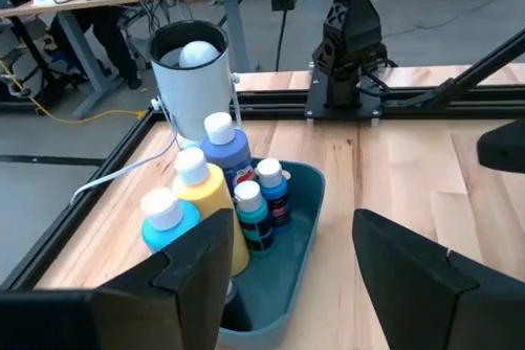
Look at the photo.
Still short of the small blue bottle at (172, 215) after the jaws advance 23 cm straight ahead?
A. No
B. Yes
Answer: A
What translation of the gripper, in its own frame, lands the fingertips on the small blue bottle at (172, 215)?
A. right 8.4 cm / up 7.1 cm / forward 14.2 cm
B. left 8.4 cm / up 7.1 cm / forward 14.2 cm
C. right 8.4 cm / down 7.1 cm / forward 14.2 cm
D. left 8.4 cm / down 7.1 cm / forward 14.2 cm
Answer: D
